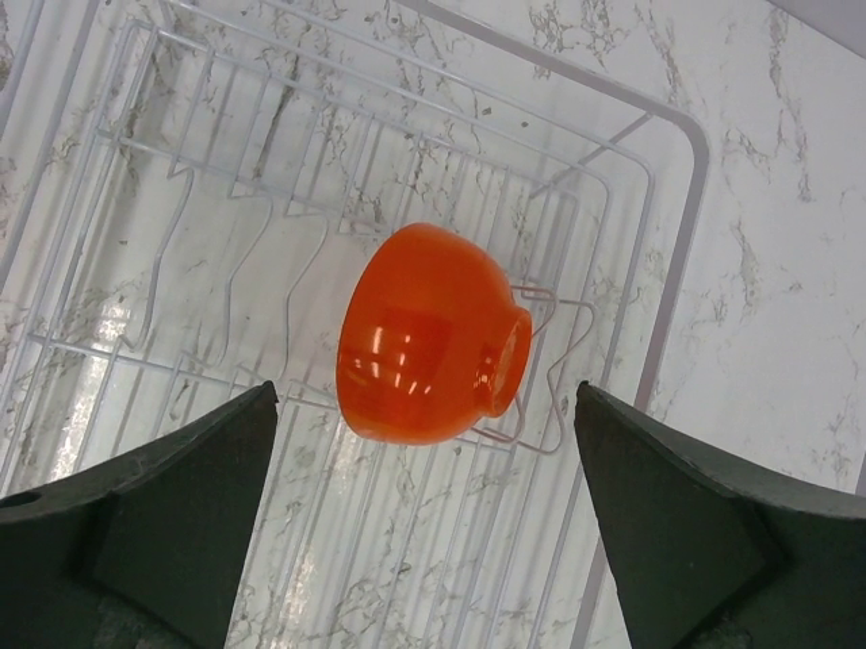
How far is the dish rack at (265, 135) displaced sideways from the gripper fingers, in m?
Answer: Probably 0.094 meters left.
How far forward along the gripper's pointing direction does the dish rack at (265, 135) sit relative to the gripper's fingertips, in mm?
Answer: 208 millimeters ahead.
